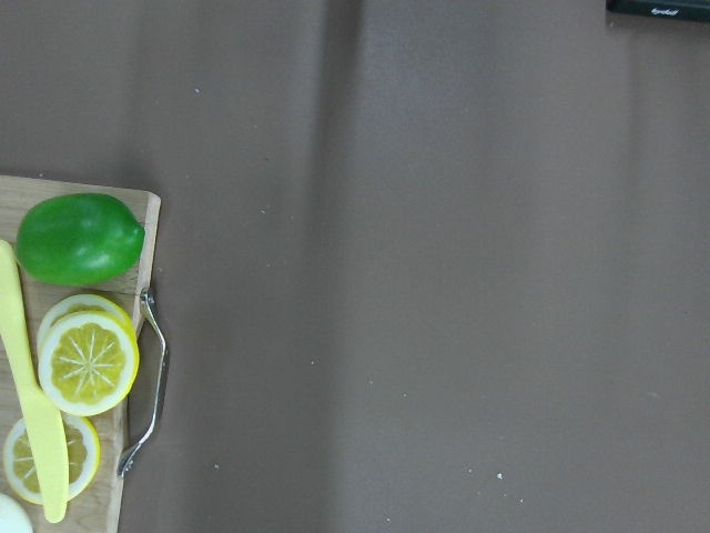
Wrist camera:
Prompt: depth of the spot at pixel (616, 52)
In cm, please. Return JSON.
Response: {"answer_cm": 34}

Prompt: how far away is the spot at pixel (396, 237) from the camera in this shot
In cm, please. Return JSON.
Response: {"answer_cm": 33}

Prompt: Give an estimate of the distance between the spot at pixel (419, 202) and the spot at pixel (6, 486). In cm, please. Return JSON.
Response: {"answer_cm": 31}

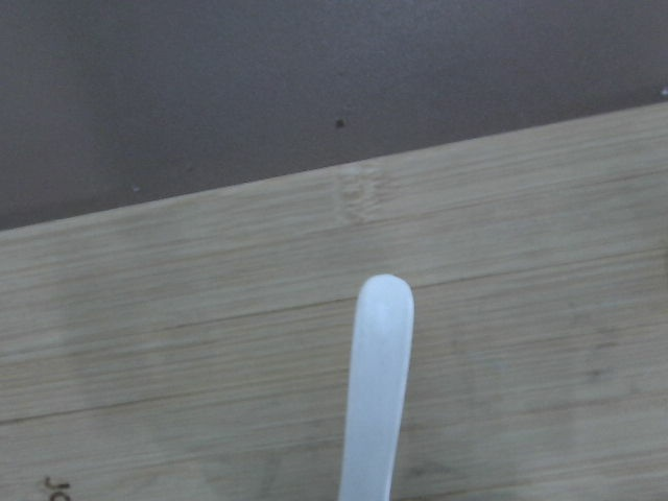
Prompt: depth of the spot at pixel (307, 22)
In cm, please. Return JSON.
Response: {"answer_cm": 16}

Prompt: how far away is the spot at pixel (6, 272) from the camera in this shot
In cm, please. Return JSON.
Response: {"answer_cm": 16}

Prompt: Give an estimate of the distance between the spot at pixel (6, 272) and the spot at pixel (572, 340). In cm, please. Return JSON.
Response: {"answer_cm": 19}

